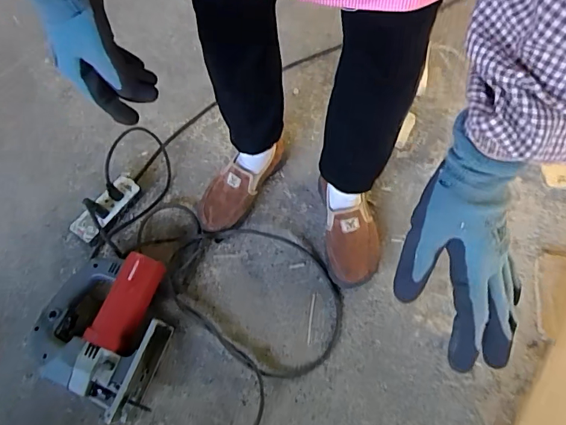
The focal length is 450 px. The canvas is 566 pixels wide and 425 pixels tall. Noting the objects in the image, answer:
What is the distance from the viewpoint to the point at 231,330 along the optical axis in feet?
2.446

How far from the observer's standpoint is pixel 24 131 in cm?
92.5

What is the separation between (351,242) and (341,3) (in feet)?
1.369

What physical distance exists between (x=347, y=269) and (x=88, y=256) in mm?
468

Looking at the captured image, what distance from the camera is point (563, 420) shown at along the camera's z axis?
23.61 inches

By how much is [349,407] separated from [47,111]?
84.6 centimetres

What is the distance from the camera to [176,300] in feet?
2.497

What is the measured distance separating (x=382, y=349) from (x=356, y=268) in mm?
135

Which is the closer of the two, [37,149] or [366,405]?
[366,405]

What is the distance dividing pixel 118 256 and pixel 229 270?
19.0 cm

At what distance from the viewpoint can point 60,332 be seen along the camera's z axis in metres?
0.699

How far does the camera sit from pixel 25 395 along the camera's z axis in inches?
27.31

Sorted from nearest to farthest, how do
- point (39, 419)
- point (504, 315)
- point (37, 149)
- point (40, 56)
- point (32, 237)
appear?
point (504, 315), point (39, 419), point (32, 237), point (37, 149), point (40, 56)

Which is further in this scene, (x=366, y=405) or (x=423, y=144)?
(x=423, y=144)

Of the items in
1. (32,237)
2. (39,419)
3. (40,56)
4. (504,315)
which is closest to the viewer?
(504,315)

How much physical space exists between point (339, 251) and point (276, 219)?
14.4 cm

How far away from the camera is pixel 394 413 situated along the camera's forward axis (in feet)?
2.254

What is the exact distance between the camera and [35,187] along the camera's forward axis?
0.864m

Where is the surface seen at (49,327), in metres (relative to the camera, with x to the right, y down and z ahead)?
(-0.368, 0.181, 0.694)

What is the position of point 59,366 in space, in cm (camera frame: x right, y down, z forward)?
(-33.4, 23.0, 66.2)

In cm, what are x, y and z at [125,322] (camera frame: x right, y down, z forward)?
(-24.5, 17.0, 69.1)

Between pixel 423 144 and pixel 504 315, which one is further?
pixel 423 144

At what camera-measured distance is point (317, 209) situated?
83.5cm
